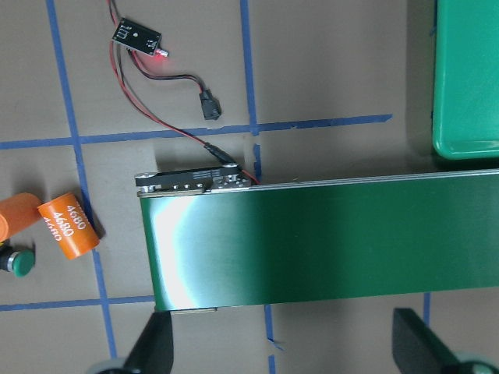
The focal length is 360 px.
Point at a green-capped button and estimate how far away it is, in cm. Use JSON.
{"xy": [23, 262], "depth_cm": 49.8}
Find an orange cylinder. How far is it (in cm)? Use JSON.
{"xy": [63, 214], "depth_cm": 46.4}
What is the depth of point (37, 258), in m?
0.521
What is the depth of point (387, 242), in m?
0.442
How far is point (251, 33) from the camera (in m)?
0.460
